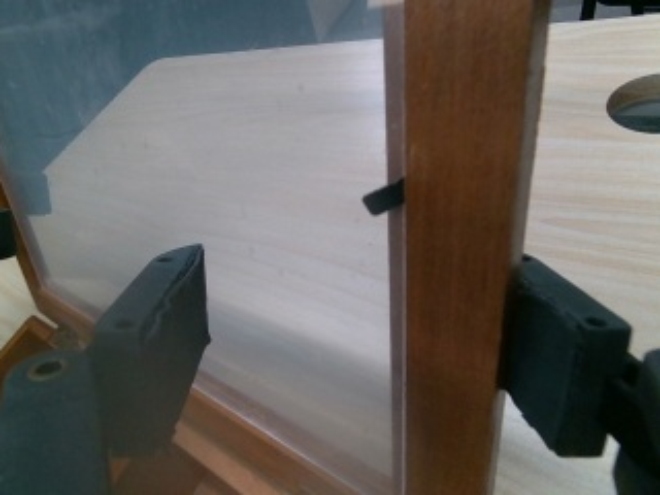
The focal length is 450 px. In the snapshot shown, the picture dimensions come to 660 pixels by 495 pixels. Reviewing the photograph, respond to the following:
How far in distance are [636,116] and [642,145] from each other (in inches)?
1.21

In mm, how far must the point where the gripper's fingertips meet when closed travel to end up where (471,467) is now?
51

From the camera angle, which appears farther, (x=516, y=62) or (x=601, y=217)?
(x=601, y=217)

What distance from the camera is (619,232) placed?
217 millimetres

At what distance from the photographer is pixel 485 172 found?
65 millimetres

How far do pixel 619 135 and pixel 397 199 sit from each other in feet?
0.766

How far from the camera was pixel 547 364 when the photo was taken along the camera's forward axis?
7.2 centimetres

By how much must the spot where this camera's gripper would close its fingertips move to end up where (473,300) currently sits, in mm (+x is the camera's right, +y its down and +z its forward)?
(21, 2, -41)

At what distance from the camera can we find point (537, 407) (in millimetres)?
75

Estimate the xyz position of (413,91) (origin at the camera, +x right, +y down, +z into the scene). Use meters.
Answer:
(0.012, -0.023, 0.066)

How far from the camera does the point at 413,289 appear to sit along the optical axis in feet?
0.247

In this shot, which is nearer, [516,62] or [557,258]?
[516,62]

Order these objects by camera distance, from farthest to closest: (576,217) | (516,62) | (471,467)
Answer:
(576,217) > (471,467) > (516,62)

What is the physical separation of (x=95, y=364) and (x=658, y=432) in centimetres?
7.5

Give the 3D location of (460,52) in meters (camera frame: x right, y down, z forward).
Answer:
(0.018, -0.026, 0.062)

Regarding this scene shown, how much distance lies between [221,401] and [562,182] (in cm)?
20.3

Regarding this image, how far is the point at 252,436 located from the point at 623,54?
30.6 cm

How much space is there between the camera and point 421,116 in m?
0.066

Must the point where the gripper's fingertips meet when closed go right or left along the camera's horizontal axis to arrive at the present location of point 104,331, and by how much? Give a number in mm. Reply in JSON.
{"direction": "left", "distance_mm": 35}

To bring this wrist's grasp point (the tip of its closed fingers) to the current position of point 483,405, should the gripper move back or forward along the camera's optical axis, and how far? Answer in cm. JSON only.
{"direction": "back", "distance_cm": 3.6}

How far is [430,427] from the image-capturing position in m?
0.082

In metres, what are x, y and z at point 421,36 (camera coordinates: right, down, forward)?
(0.013, -0.030, 0.063)

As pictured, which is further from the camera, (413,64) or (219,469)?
(219,469)

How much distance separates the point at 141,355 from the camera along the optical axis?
66 mm

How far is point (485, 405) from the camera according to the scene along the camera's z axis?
76 millimetres

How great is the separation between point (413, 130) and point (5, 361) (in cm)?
27.5

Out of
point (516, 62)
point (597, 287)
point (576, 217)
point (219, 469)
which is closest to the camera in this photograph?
point (516, 62)
